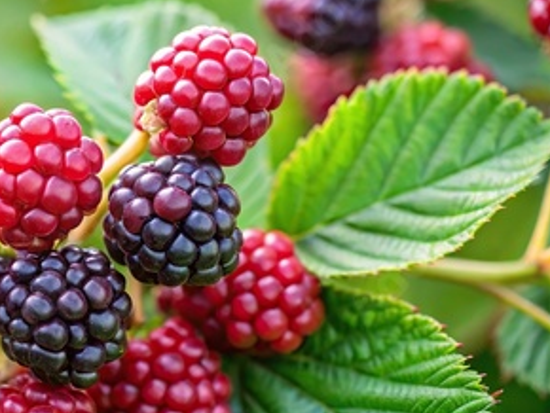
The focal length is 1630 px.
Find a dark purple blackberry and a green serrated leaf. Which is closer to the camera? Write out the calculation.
Dark purple blackberry: pixel (61, 313), depth: about 21.9 cm
Green serrated leaf: pixel (112, 53), depth: about 28.6 cm
Compare the depths: 21.9 < 28.6
Closer to the camera: dark purple blackberry
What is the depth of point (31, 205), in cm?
22.0
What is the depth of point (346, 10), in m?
0.295
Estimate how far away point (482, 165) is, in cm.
24.7
